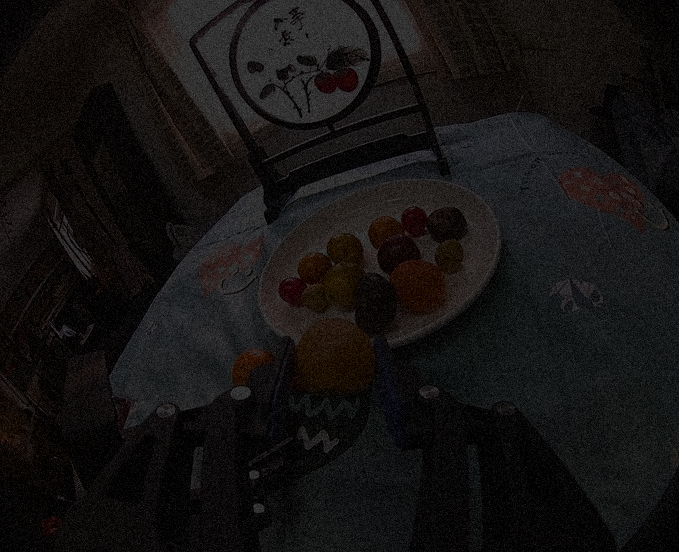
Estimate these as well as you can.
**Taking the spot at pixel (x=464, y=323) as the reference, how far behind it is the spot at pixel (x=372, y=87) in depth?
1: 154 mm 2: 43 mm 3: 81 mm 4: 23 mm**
1

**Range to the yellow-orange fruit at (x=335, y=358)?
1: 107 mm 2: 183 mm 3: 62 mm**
1

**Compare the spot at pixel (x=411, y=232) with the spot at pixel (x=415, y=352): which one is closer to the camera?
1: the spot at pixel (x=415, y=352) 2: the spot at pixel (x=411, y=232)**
1

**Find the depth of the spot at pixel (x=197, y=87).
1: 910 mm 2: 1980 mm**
1

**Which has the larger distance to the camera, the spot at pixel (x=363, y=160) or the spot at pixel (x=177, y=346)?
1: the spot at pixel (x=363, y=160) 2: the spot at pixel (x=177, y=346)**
1

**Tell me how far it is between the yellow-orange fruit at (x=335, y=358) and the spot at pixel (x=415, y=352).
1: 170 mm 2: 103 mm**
2

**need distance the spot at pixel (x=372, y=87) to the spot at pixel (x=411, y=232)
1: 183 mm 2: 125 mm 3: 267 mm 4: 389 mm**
3

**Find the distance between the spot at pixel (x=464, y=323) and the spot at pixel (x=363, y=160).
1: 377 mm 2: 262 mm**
1

